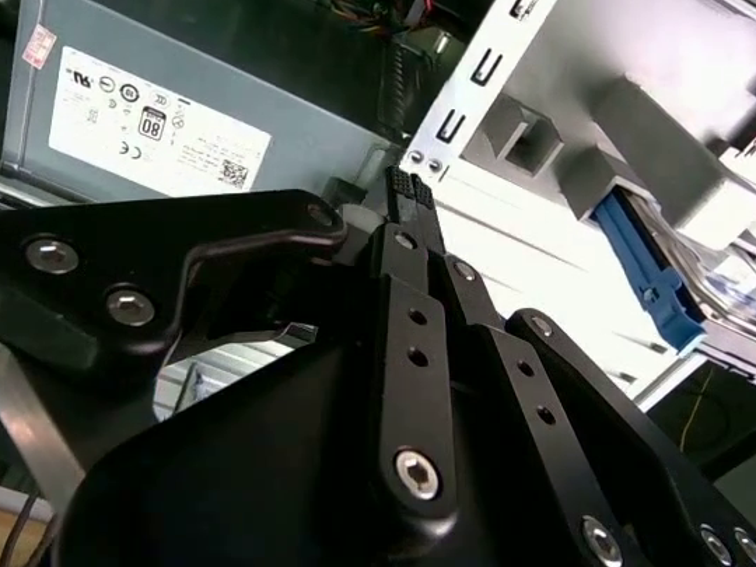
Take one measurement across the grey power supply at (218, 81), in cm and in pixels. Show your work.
Real span: about 14.8 cm
Opposite edges: (15, 57), (401, 103)
Apparent span = sqrt((401 - 15)^2 + (103 - 57)^2) = 389 px
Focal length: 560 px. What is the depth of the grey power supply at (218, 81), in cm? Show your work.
Distance = focal length * real span / apparent span = 560 * 14.8 / 389 = 21.3 cm
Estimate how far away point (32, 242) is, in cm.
7.3
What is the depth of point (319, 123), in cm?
20.2
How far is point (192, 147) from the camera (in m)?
0.210
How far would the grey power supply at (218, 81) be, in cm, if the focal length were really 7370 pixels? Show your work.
Distance = focal length * real span / apparent span = 7370 * 14.8 / 389 = 280.4 cm
